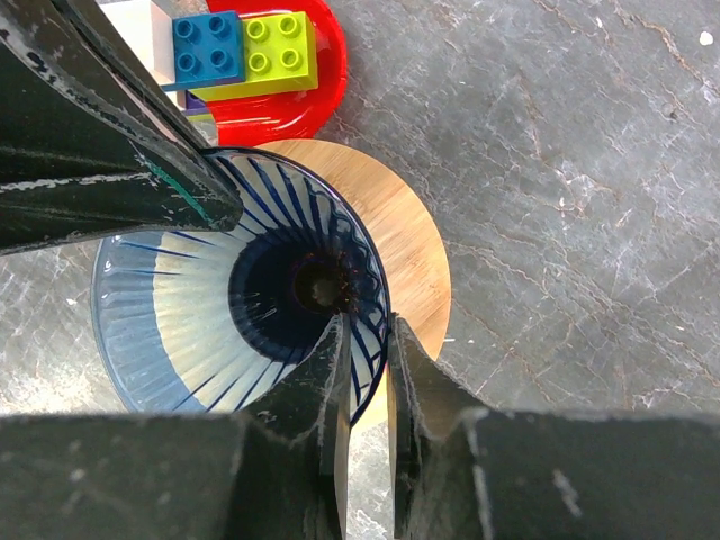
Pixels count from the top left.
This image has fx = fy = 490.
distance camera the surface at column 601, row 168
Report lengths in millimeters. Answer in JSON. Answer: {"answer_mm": 260}
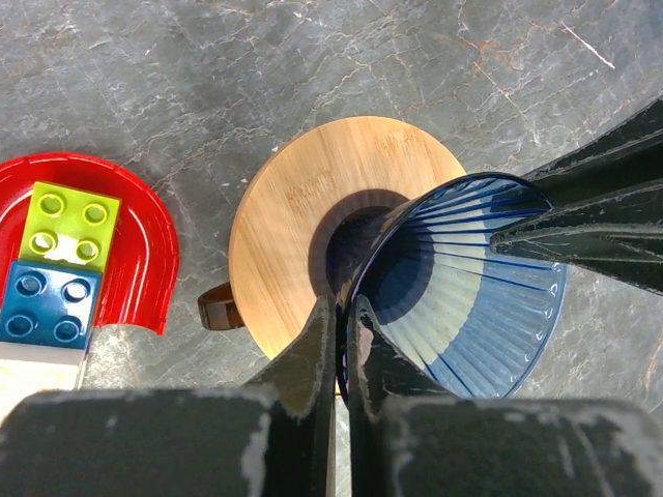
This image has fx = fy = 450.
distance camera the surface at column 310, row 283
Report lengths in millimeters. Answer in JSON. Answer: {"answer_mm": 183}
